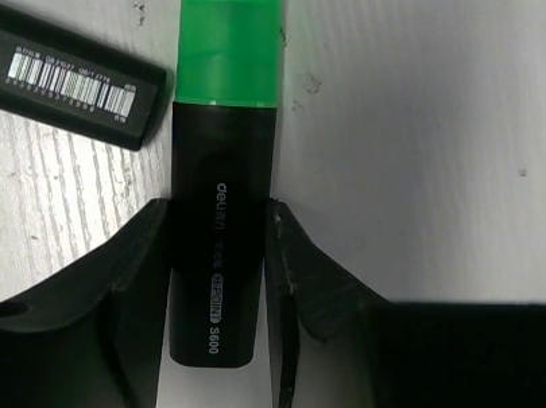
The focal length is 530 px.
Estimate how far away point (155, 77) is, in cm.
14.0
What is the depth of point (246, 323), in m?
0.14
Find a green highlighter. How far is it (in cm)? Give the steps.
Location: (225, 108)
Edges: (171, 169), (270, 176)
Size in the image = sqrt((270 - 171)^2 + (176 - 169)^2) = 99 px
True size: about 2.7 cm
Depth = focal length * true size / size in the image = 530 * 2.7 / 99 = 14.5 cm
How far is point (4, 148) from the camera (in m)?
0.15
